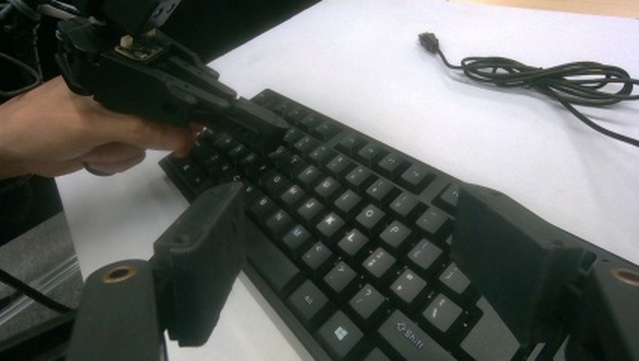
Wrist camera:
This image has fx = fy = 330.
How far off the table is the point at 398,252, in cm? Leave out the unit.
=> 2
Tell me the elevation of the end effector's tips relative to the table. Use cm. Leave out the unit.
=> 9
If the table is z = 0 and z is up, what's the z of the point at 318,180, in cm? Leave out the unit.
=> 2
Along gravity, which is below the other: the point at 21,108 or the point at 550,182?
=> point at 550,182
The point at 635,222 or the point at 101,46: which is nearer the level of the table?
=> point at 635,222
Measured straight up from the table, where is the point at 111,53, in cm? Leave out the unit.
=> 12
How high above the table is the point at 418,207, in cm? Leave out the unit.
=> 2
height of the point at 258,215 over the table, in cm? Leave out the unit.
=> 2
